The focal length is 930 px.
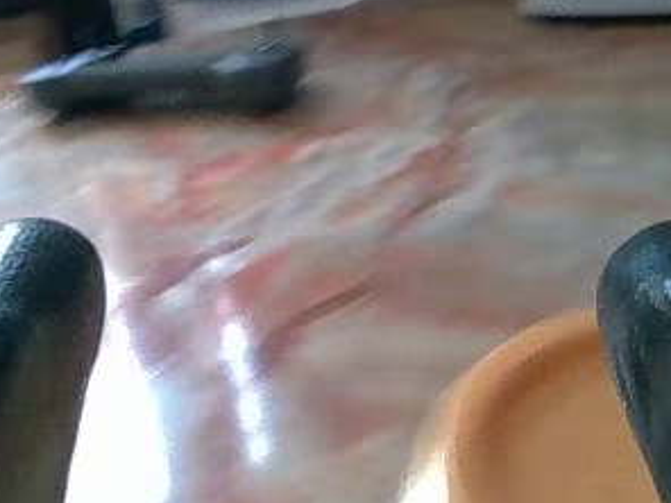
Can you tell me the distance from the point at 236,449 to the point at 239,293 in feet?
0.307

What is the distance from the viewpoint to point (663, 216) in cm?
38.3

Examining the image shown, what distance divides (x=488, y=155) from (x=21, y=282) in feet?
1.261

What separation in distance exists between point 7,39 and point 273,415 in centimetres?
71.6

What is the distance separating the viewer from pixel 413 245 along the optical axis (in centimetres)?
38.3

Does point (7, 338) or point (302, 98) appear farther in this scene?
point (302, 98)

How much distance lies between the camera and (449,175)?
1.439 ft

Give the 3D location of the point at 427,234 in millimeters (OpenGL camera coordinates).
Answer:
(38, 7, -390)

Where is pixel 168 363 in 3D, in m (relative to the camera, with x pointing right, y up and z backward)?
(-0.059, -0.040, -0.327)

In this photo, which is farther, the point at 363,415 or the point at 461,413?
the point at 363,415

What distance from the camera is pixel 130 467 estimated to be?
0.918 ft

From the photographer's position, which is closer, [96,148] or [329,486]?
[329,486]

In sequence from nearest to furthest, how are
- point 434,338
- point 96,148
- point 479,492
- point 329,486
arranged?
1. point 479,492
2. point 329,486
3. point 434,338
4. point 96,148

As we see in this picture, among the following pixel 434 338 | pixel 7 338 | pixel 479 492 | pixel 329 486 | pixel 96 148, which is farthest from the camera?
pixel 96 148

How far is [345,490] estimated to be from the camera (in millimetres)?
262

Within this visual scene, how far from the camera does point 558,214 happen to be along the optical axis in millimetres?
394

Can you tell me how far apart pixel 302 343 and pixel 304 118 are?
8.63 inches

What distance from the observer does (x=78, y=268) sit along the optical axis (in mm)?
95

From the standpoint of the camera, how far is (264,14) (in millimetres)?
728

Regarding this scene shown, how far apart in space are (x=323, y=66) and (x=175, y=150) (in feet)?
0.473

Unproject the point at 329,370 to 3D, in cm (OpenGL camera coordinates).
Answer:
(-0.2, -4.0, -31.4)

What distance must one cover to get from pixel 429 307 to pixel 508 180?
110 mm

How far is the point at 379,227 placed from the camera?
40.0 centimetres
